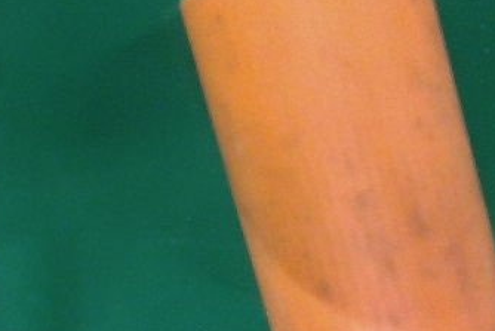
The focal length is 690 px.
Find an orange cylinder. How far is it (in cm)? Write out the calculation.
Location: (319, 49)
Opposite edges: (238, 214), (470, 153)
Apparent size = √((470 - 238)² + (214 - 153)²) = 240 px
Actual size ≈ 4.4 cm
Depth = focal length · actual size / apparent size = 690 · 4.4 / 240 = 12.7 cm
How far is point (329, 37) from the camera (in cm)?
11.7
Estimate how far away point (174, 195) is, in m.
0.15
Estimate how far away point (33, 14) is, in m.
0.15
